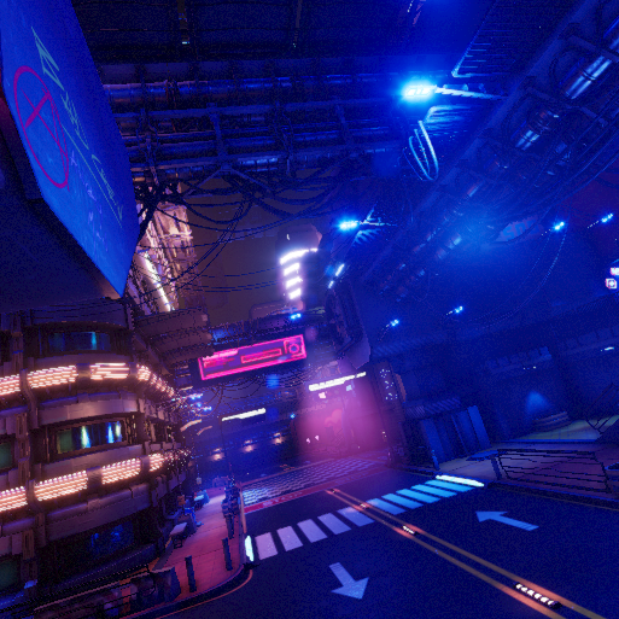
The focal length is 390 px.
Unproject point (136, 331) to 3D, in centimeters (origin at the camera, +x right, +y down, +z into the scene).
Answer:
(-1080, 139, 2401)

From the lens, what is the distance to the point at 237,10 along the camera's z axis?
14.3 metres

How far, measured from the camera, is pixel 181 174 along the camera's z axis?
14.5 meters

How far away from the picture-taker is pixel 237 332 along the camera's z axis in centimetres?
3906

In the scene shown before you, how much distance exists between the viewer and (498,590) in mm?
8496

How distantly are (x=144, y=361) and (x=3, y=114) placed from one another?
83.0 feet

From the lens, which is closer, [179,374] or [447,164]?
[447,164]

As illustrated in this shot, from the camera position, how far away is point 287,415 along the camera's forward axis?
64.7m

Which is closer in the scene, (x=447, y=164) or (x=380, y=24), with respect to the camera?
(x=447, y=164)

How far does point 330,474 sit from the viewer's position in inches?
1252

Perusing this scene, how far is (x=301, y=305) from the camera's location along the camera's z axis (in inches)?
2880

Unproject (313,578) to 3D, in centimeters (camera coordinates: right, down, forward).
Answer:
(11, 830, 1168)

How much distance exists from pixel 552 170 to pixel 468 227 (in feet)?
14.6

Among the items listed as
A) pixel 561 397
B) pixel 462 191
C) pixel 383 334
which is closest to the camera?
pixel 462 191

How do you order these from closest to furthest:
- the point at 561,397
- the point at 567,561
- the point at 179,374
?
1. the point at 567,561
2. the point at 561,397
3. the point at 179,374

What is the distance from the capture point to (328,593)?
34.3 ft

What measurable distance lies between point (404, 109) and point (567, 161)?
7.67m

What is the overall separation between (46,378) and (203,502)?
2040 centimetres

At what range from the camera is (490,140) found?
13.3 metres

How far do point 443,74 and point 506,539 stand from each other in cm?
1864

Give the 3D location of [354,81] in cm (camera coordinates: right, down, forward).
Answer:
(188, -963, 1661)

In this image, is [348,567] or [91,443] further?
[91,443]

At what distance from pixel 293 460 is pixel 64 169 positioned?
53.9m
